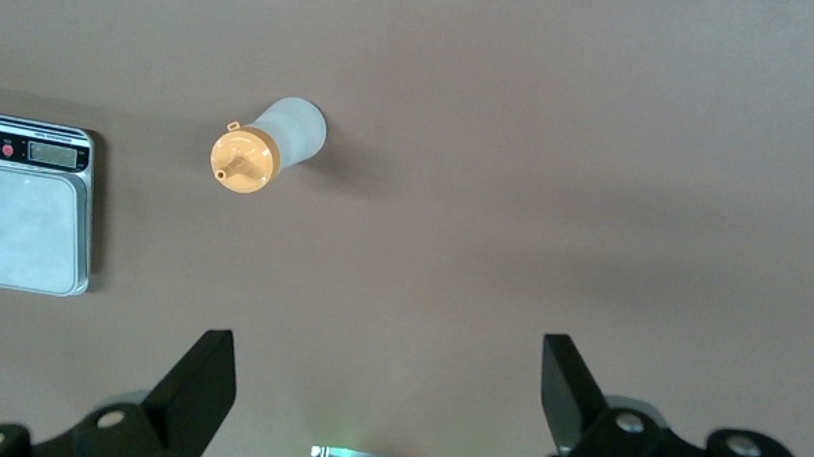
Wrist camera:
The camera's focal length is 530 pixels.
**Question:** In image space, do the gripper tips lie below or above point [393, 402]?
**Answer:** above

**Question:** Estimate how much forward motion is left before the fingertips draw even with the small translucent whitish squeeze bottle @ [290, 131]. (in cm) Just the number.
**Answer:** 34

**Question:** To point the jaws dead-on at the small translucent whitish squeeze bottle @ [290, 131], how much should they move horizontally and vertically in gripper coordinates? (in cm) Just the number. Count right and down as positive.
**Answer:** -11, -4

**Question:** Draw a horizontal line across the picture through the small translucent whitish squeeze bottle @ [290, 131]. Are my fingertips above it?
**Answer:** no

